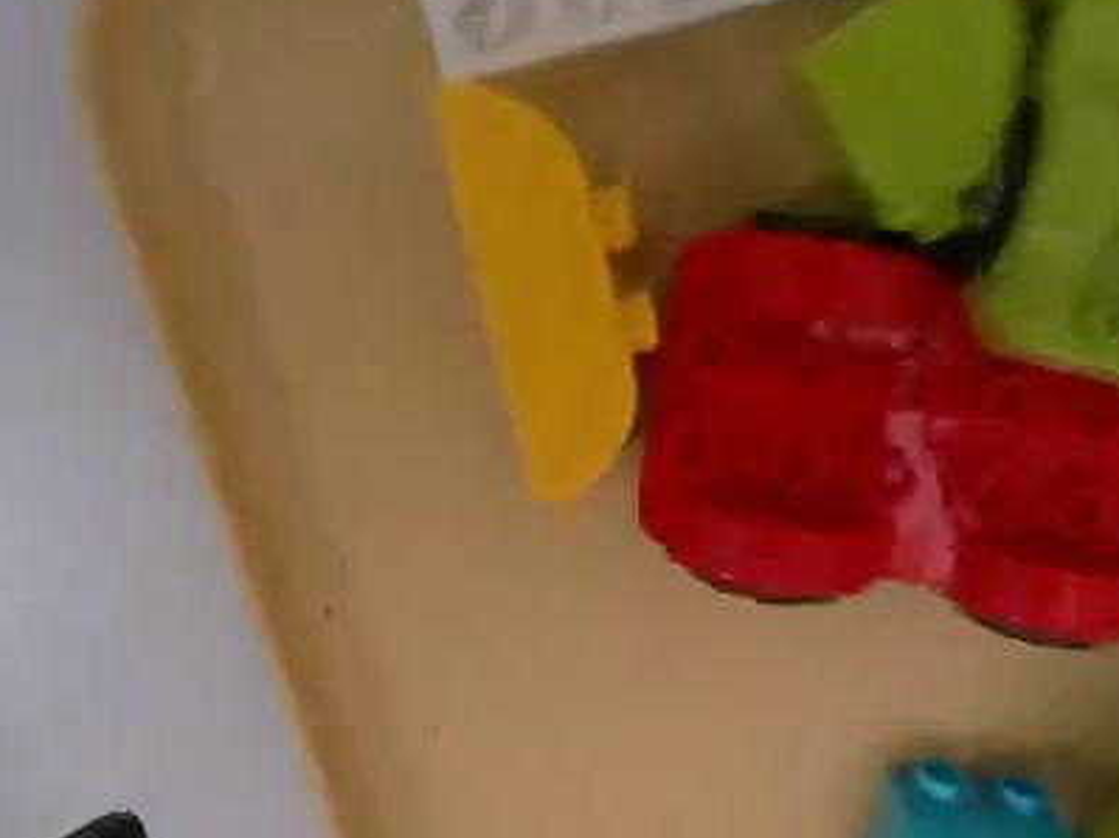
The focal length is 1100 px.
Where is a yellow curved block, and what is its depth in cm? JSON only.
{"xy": [544, 231], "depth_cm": 16.5}
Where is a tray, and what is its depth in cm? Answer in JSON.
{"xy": [600, 766], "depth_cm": 21.5}
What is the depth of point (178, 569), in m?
0.207
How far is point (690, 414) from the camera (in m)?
0.176
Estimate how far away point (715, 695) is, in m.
0.212
